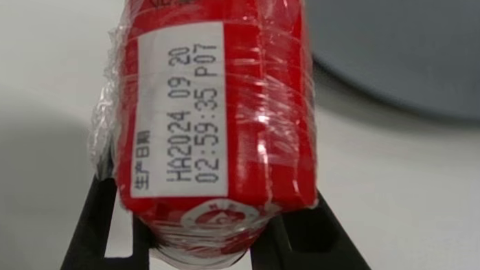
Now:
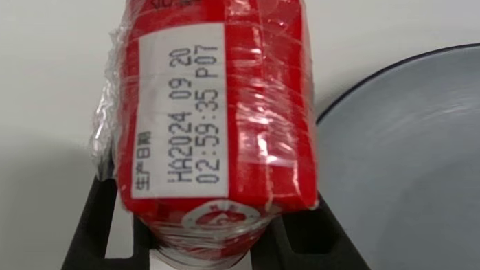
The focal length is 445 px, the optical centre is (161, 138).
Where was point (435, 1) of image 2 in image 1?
out of view
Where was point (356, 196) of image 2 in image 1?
out of view
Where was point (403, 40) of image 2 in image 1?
out of view
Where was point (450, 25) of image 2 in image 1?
out of view
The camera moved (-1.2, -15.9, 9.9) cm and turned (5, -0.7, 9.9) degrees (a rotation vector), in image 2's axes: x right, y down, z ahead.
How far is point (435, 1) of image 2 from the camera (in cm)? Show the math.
In image 1: out of view, so can't triangulate
Estimated depth ≈ 24.4 cm
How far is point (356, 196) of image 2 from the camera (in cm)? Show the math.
In image 1: out of view, so can't triangulate
Estimated depth ≈ 18.7 cm
